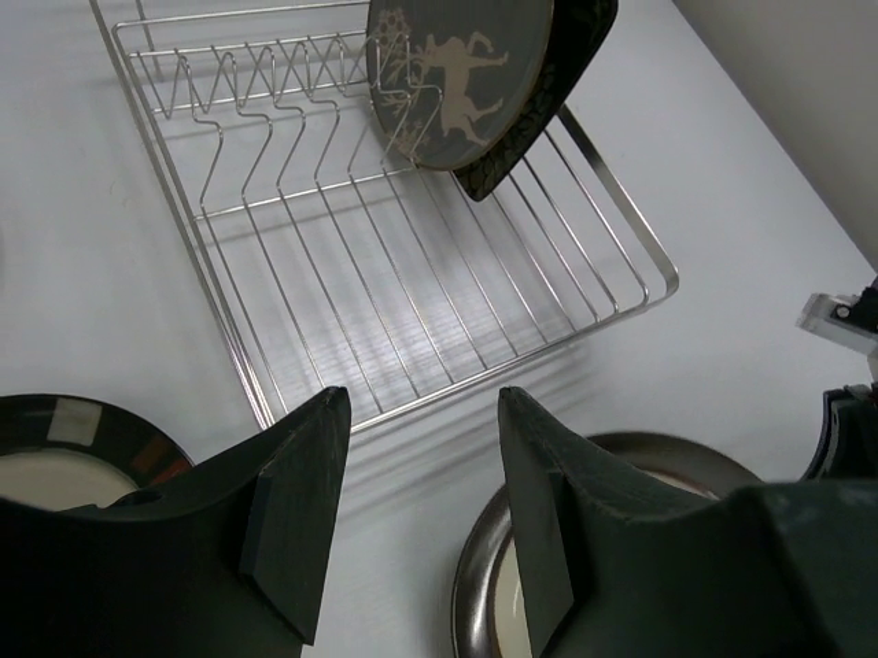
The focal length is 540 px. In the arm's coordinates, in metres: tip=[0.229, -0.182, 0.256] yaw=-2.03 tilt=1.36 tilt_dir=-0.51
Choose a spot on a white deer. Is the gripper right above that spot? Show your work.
White deer: pixel (460, 76)
Going straight down, the gripper lands at: (339, 519)
Gap right in the picture ≈ 0.055 m
Gap up in the picture ≈ 0.316 m
Picture right, in the arm's axes = (cos(yaw), sin(yaw)) = (cos(-2.03), sin(-2.03)) = (-0.443, -0.896)
Picture up, in the arm's axes = (-sin(yaw), cos(yaw)) = (0.896, -0.443)
Move = gap right · picture right + gap up · picture up = 0.055 · (-0.443, -0.896) + 0.316 · (0.896, -0.443) = (0.259, -0.189) m
New position = tip + move = (0.229, -0.182) + (0.259, -0.189) = (0.488, -0.371) m
Distance to move = √(0.259² + (-0.189)²) = 0.321 m
Lined up (within 0.02 m)? 0.321 ≥ 0.02, so no
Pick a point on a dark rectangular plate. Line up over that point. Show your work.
Dark rectangular plate: pixel (570, 62)
Going straight down, the gripper lands at: (339, 519)
Gap right in the picture ≈ 0.112 m
Gap up in the picture ≈ 0.271 m
Picture right, in the arm's axes = (cos(yaw), sin(yaw)) = (cos(-2.03), sin(-2.03)) = (-0.443, -0.896)
Picture up, in the arm's axes = (-sin(yaw), cos(yaw)) = (0.896, -0.443)
Move = gap right · picture right + gap up · picture up = 0.112 · (-0.443, -0.896) + 0.271 · (0.896, -0.443) = (0.193, -0.220) m
New position = tip + move = (0.229, -0.182) + (0.193, -0.220) = (0.422, -0.402) m
Distance to move = √(0.193² + (-0.220)²) = 0.293 m
Lined up before the move (within 0.02 m)? 0.293 ≥ 0.02, so no
